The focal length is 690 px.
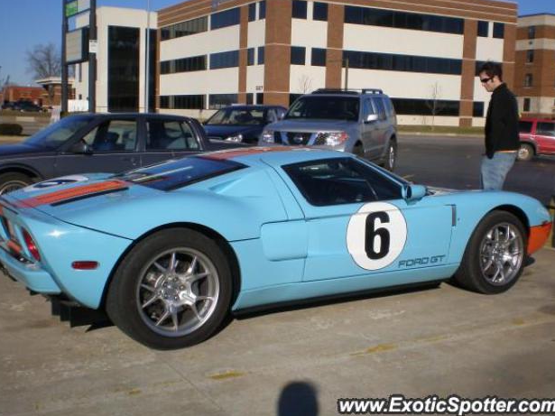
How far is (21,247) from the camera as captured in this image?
14.8 feet

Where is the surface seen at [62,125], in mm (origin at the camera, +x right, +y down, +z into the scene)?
(-2926, -1119, 9385)

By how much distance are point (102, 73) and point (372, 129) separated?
60.0m

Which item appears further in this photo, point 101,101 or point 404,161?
point 101,101

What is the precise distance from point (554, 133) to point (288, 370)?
21915 millimetres

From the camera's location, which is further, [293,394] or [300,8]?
[300,8]

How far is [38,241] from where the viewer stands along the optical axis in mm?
4147

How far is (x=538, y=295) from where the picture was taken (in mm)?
6065

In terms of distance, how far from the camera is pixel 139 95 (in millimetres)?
72592

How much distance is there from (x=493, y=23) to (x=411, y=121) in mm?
11735

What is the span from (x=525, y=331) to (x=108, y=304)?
2.98 meters

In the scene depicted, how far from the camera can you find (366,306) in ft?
18.3

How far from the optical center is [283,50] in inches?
2126

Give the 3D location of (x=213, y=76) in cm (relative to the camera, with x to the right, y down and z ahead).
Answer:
(-579, -1190, 6225)

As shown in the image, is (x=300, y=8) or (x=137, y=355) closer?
(x=137, y=355)

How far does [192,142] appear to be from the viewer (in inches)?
380

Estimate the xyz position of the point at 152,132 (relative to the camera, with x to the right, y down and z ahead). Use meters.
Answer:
(-1.70, -1.03, 9.40)

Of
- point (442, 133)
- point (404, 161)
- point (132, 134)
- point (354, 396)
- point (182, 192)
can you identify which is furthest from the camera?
point (442, 133)

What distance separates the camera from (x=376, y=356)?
4454 mm

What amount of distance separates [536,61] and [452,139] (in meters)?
42.1

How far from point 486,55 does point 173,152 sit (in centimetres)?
5755

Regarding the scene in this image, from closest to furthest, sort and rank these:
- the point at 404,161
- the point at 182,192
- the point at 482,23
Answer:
the point at 182,192 → the point at 404,161 → the point at 482,23

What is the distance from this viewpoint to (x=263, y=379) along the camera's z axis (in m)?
4.04
